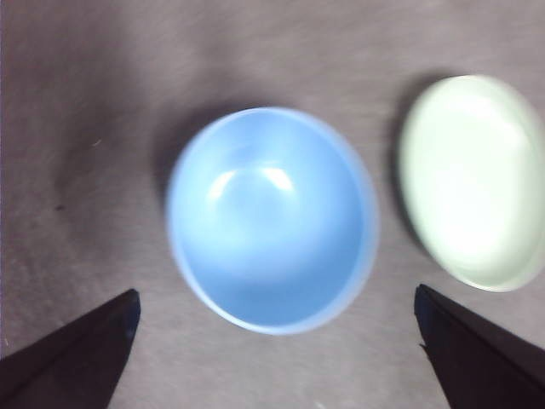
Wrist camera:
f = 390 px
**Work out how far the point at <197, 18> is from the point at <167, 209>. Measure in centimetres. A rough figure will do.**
Roughly 15cm

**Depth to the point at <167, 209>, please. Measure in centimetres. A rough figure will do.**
Roughly 27cm

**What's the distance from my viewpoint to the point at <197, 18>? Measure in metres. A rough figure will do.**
Roughly 0.29m

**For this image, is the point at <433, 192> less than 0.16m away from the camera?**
Nope

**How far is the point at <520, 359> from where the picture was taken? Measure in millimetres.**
Roughly 78mm

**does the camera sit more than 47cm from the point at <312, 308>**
Nope

